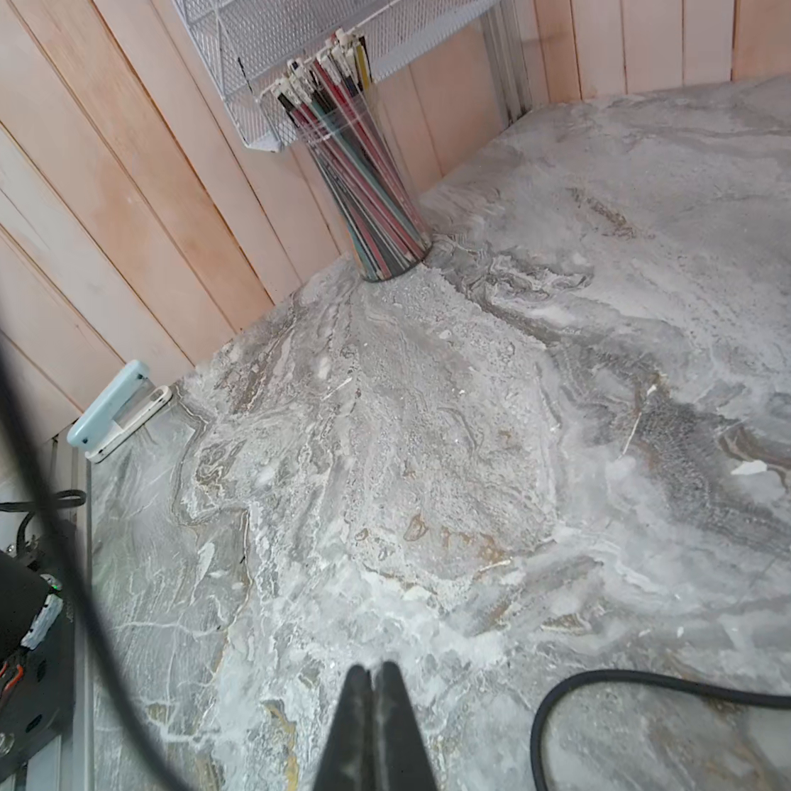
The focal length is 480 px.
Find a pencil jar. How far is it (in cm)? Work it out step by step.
Position in the image: (348, 146)
Edge pixels: (332, 195), (399, 169)
Size in pixels = sqrt((399 - 332)**2 + (195 - 169)**2) = 72 px
Actual size ~ 6.7 cm
Depth = focal length * actual size / size in pixels = 480 * 6.7 / 72 = 44.7 cm
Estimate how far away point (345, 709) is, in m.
0.08
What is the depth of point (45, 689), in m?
0.29
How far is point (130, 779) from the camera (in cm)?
23.9
